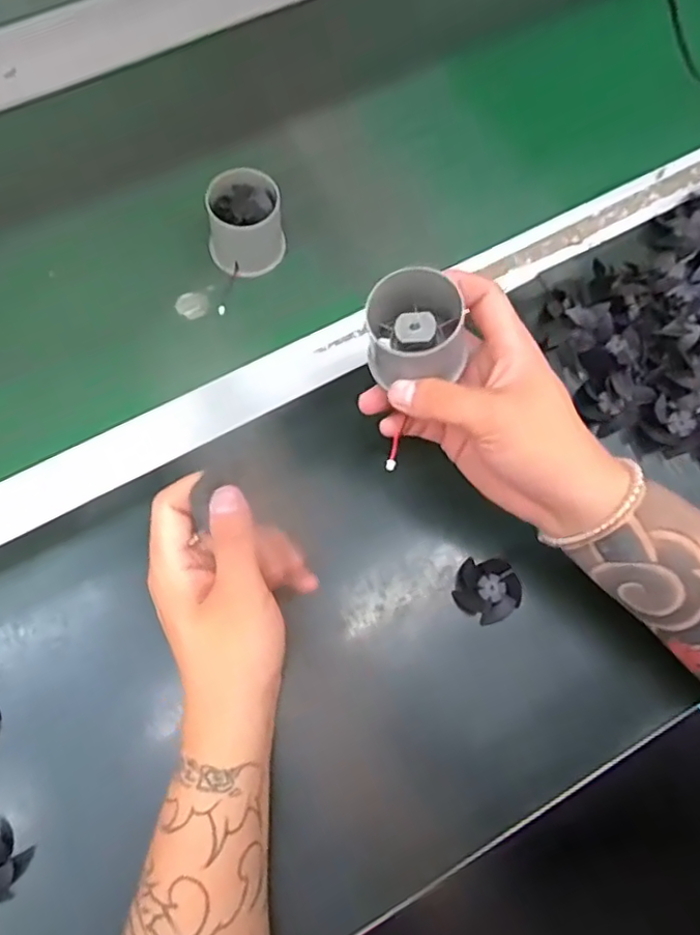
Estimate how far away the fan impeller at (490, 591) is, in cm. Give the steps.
Edge pixels: (451, 591), (522, 591)
Real span ≈ 4.6 cm
Span in the image = 522 - 451 = 71 px
Focal length ≈ 620 px
Distance = focal length × real span / span in the image = 620 × 4.6 / 71 = 40.2 cm
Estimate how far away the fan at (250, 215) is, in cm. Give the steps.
Edge pixels: (244, 167), (244, 278)
Real span ≈ 8.1 cm
Span in the image = 278 - 167 = 111 px
Distance = focal length × real span / span in the image = 620 × 8.1 / 111 = 45.2 cm
